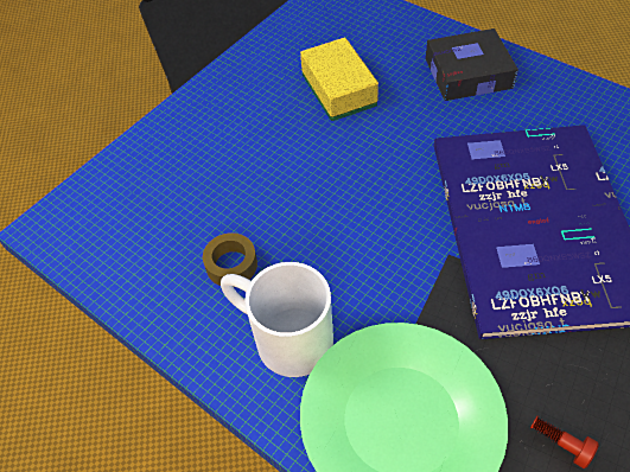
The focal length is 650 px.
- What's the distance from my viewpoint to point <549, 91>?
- 74.2 cm
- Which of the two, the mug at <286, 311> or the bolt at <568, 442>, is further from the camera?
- the mug
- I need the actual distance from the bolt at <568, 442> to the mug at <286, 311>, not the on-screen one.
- 25.4 cm
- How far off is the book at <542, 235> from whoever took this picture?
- 61.1 cm
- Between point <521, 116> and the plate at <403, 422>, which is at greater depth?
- point <521, 116>
